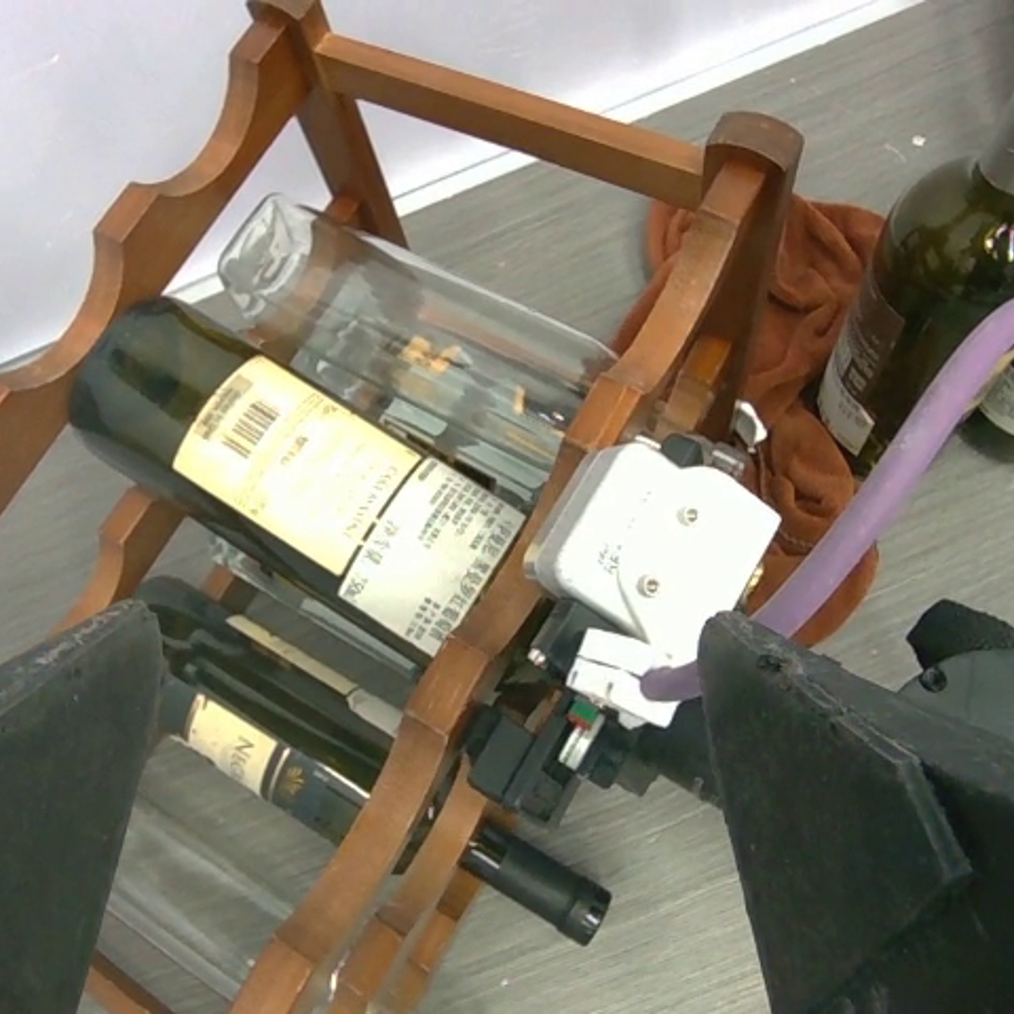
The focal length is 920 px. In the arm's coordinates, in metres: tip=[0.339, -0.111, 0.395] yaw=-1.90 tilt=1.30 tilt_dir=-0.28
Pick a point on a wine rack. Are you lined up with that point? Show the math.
Wine rack: at (301, 58)
Going straight down, the gripper lands at: (567, 830)
Offset right in the image ≈ -0.079 m
Offset up in the image ≈ 0.287 m
Image right, in the arm's axes = (cos(yaw), sin(yaw)) = (cos(-1.90), sin(-1.90)) = (-0.323, -0.946)
Image up, in the arm's axes = (-sin(yaw), cos(yaw)) = (0.946, -0.323)
Move = offset right * image right + offset up * image up = -0.079 * (-0.323, -0.946) + 0.287 * (0.946, -0.323) = (0.297, -0.018) m
Target = tip + move = (0.339, -0.111) + (0.297, -0.018) = (0.636, -0.129) m
Length of the move = sqrt(0.297^2 + (-0.018)^2) = 0.298 m
Lined up (within 0.02 m)? 0.298 >= 0.02, so no
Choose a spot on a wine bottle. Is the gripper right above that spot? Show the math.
Wine bottle: at (351, 512)
Going straight down, the gripper lands at: (567, 830)
Offset right in the image ≈ -0.069 m
Offset up in the image ≈ 0.105 m
Image right, in the arm's axes = (cos(yaw), sin(yaw)) = (cos(-1.90), sin(-1.90)) = (-0.323, -0.946)
Image up, in the arm's axes = (-sin(yaw), cos(yaw)) = (0.946, -0.323)
Move = offset right * image right + offset up * image up = -0.069 * (-0.323, -0.946) + 0.105 * (0.946, -0.323) = (0.122, 0.031) m
Target = tip + move = (0.339, -0.111) + (0.122, 0.031) = (0.461, -0.080) m
Length of the move = sqrt(0.122^2 + 0.031^2) = 0.126 m
Lined up (within 0.02 m)? 0.126 >= 0.02, so no
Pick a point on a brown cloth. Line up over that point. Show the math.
Brown cloth: at (805, 480)
Going straight down, the gripper lands at: (567, 830)
Offset right in the image ≈ 0.142 m
Offset up in the image ≈ 0.173 m
Image right, in the arm's axes = (cos(yaw), sin(yaw)) = (cos(-1.90), sin(-1.90)) = (-0.323, -0.946)
Image up, in the arm's axes = (-sin(yaw), cos(yaw)) = (0.946, -0.323)
Move = offset right * image right + offset up * image up = 0.142 * (-0.323, -0.946) + 0.173 * (0.946, -0.323) = (0.118, -0.190) m
Target = tip + move = (0.339, -0.111) + (0.118, -0.190) = (0.457, -0.301) m
Length of the move = sqrt(0.118^2 + (-0.190)^2) = 0.224 m
Already lined up (within 0.02 m)? 0.224 >= 0.02, so no
